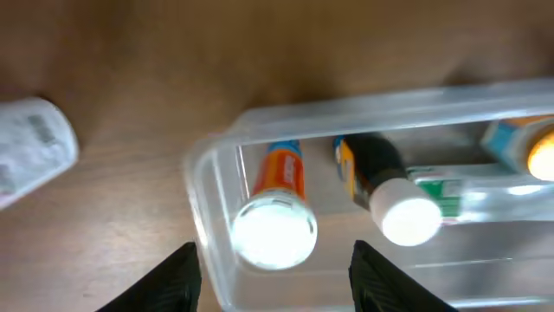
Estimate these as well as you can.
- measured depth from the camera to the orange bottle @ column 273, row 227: 113 millimeters
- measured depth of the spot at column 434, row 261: 299 millimeters
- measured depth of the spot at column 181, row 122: 246 millimeters
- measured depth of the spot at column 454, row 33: 214 millimeters
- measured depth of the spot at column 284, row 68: 227 millimeters
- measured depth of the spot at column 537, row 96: 228 millimeters
